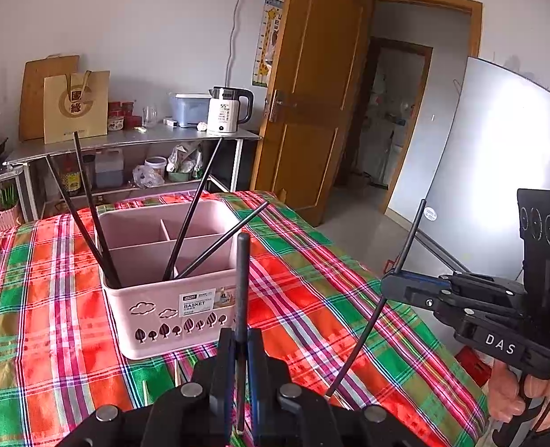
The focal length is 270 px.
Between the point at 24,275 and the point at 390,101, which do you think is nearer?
the point at 24,275

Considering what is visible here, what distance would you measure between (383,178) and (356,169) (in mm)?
634

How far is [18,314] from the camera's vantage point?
235 millimetres

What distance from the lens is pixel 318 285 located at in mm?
442

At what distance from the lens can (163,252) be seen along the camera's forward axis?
266mm

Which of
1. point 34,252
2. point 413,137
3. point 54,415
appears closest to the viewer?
point 54,415

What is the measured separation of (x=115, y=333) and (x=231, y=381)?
282 mm

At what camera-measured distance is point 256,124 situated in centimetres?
154.6

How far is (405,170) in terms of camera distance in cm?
271.7

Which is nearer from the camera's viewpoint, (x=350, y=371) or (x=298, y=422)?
(x=298, y=422)

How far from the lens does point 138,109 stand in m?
1.325

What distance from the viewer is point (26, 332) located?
0.726ft

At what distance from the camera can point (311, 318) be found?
37.2cm

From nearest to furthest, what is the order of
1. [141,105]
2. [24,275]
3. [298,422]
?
[298,422], [24,275], [141,105]

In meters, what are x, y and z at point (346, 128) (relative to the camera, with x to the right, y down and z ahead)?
(0.525, -0.702, 1.870)

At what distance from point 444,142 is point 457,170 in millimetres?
1911

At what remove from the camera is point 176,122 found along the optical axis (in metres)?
1.350

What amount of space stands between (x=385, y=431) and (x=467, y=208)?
41.26 inches

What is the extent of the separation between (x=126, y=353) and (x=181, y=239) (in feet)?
0.502

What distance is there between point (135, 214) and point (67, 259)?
0.215m

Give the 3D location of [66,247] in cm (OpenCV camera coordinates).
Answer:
(-36.7, 2.8, 38.2)

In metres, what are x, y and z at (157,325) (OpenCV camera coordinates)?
(-0.123, 0.104, 0.253)

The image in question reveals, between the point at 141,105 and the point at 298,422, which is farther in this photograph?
the point at 141,105
